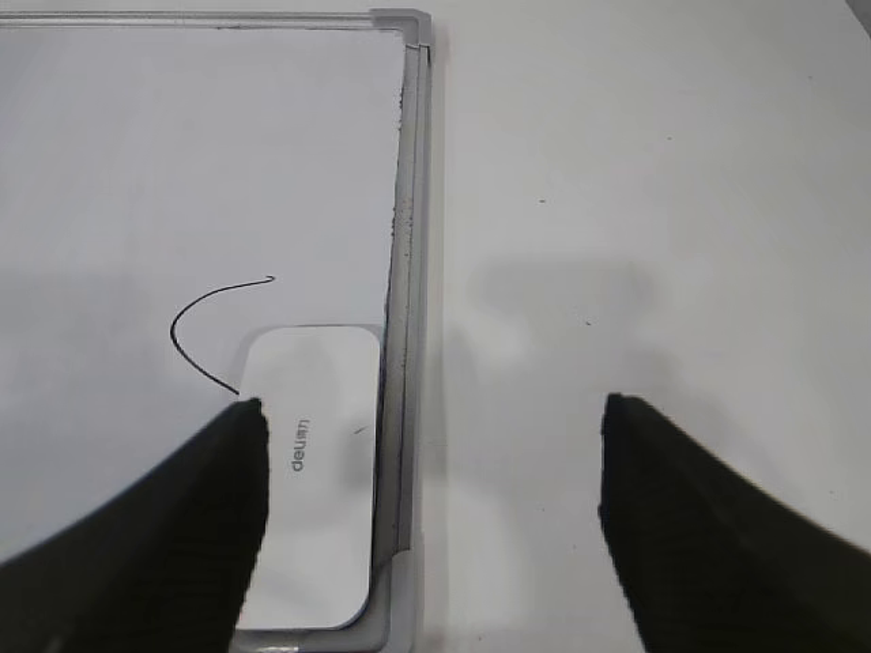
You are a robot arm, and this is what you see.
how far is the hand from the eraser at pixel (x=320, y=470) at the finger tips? 163 millimeters in a straight line.
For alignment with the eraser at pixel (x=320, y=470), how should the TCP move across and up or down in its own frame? You'd move 43 millimeters to the left and 101 millimeters down.
